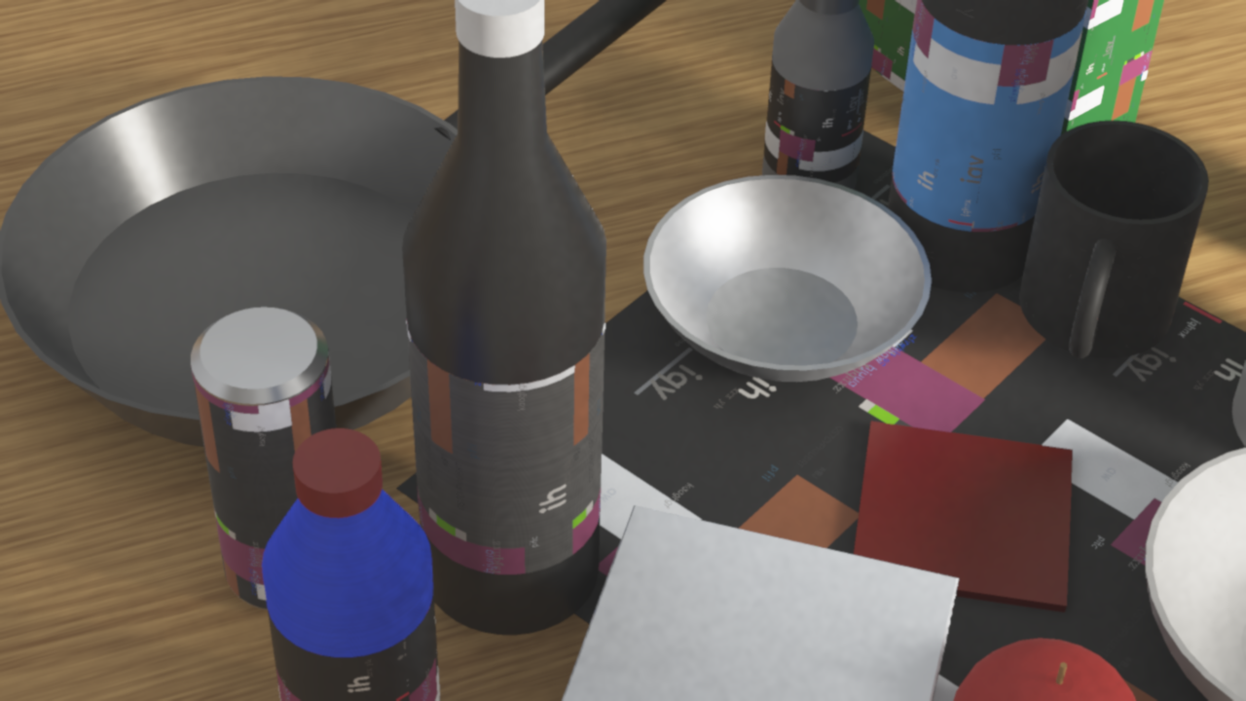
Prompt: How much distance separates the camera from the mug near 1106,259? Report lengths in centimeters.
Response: 99.0 cm.

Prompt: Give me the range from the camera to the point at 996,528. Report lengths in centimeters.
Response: 96.9 cm.

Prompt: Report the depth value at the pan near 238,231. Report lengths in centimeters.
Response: 109.7 cm.

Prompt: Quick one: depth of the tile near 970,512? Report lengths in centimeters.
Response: 97.5 cm.

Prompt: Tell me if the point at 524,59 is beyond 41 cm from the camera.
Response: Yes.

